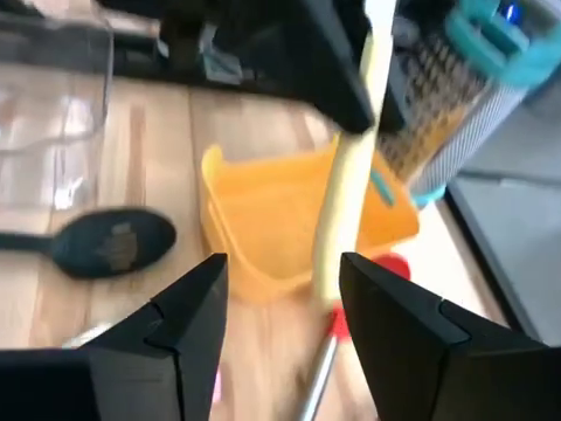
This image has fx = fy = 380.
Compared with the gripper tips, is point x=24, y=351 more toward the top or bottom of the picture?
Point x=24, y=351 is closer to the bottom edge than the gripper tips.
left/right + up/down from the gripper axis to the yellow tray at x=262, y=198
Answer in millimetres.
Move 6 mm left and 81 mm down.
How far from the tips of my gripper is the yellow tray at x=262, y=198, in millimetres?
I estimate 315 mm.
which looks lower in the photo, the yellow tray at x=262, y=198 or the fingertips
The fingertips are lower in the photo.
